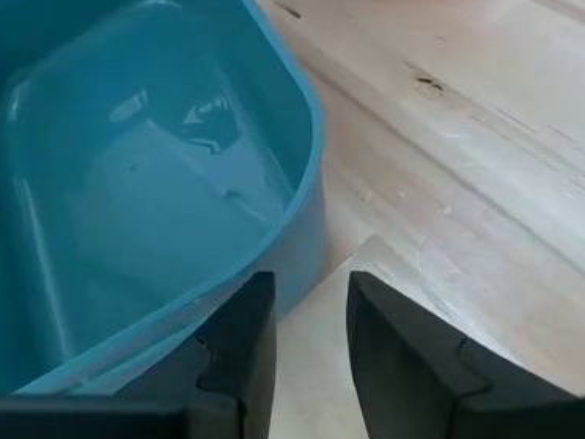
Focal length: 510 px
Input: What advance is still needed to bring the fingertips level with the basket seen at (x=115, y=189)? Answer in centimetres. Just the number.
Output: 12
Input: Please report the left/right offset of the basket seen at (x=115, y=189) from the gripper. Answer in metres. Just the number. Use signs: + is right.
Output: -0.08
